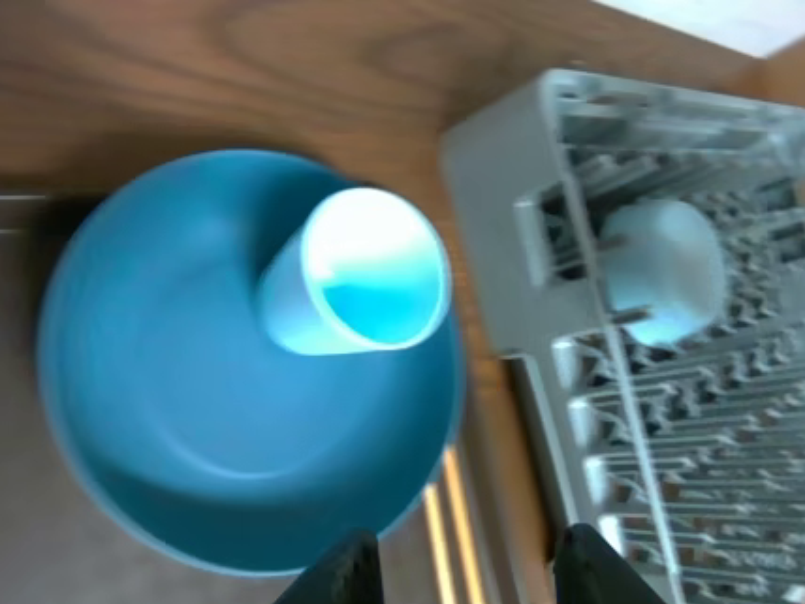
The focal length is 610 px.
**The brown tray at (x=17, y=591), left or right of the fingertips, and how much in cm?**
left 18.5

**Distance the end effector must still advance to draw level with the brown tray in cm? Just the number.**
10.5

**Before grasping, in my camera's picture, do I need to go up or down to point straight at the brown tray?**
down

